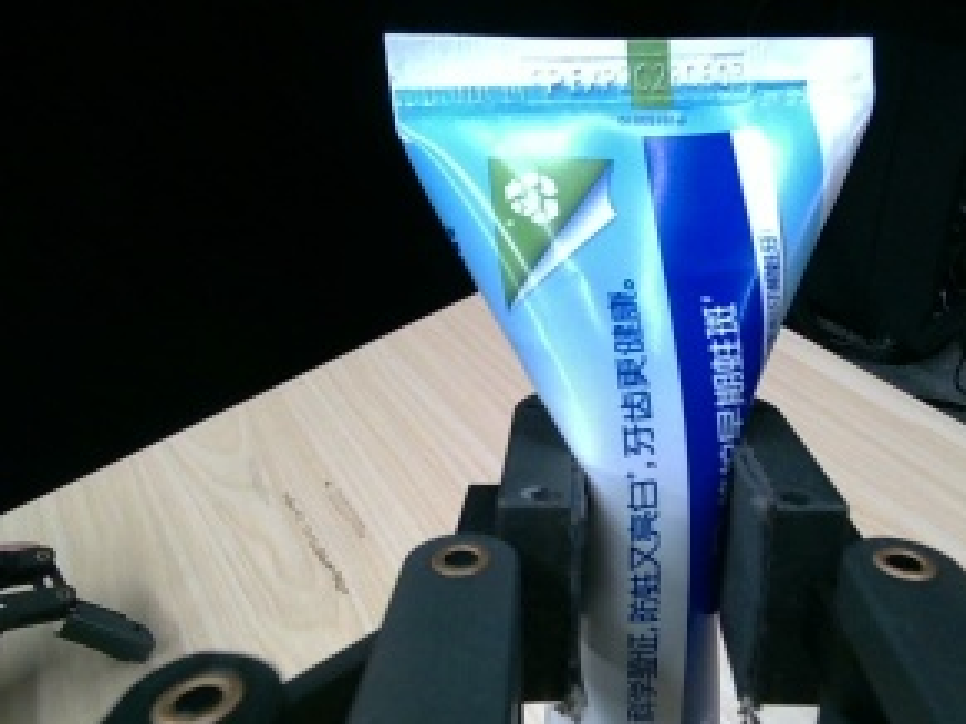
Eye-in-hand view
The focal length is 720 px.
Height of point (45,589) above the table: 5.1 cm
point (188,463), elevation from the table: 0.0 cm
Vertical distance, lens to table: 31.3 cm
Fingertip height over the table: 23.4 cm
